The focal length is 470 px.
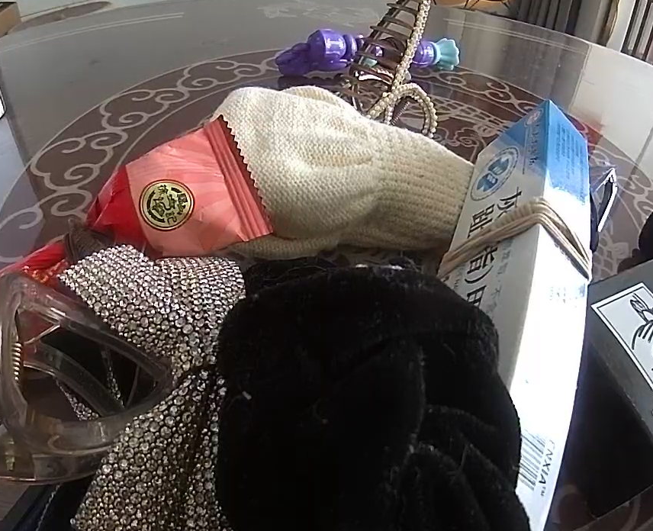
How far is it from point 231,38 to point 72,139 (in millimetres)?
165

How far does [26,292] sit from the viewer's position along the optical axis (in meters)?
0.072

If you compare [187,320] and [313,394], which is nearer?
[313,394]

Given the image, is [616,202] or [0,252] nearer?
[0,252]

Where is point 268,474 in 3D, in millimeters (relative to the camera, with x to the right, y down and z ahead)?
(-8, 32, 66)

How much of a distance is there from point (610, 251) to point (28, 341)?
215 mm

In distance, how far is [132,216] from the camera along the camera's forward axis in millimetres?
109

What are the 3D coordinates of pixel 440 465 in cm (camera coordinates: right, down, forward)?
(1.7, 2.7, 6.0)

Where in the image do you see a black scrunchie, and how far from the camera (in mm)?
(361, 422), 64 mm

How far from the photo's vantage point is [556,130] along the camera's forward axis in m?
0.131

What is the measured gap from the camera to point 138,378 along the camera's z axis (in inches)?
3.40

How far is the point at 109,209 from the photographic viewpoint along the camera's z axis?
11.0 centimetres

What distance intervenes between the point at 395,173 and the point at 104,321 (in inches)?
3.82

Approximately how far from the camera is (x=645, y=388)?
0.095m

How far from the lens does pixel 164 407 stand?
0.077 m

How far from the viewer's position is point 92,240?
0.108 meters

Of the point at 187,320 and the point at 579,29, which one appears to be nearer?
the point at 187,320

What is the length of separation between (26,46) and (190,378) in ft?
1.467
